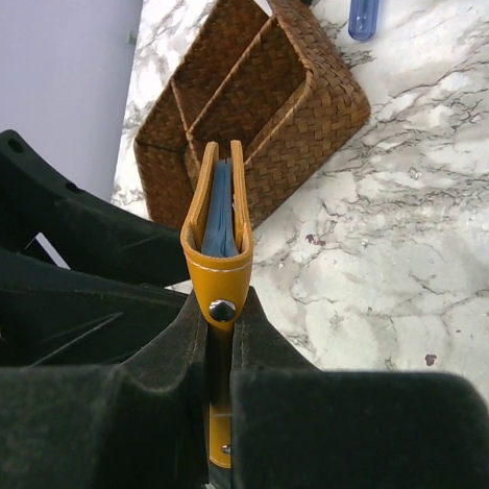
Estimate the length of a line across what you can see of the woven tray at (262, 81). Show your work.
Real size ~ 27.2 cm
Edge pixels: (147, 202), (320, 29)
Apparent size = sqrt((320 - 147)**2 + (202 - 29)**2) = 245 px
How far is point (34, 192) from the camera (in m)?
0.195
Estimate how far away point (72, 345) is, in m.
0.166
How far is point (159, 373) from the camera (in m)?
0.074
